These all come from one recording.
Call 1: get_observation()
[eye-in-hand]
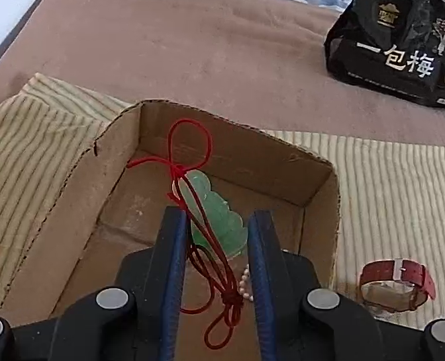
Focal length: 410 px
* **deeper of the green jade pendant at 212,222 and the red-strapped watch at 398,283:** The red-strapped watch.
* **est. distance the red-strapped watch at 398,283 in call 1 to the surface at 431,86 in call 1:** 0.30 m.
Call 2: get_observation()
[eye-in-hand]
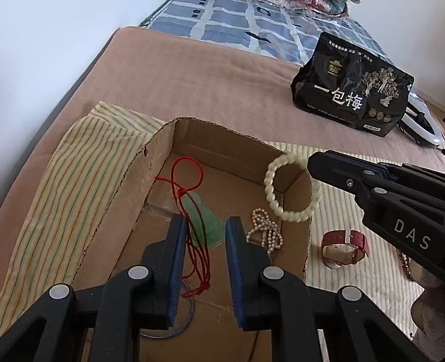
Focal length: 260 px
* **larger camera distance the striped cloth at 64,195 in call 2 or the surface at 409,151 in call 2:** The surface at 409,151 in call 2.
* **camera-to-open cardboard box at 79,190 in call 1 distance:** 0.27 m.
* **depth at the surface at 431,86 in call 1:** 0.46 m.
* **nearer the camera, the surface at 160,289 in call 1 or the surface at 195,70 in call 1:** The surface at 160,289 in call 1.
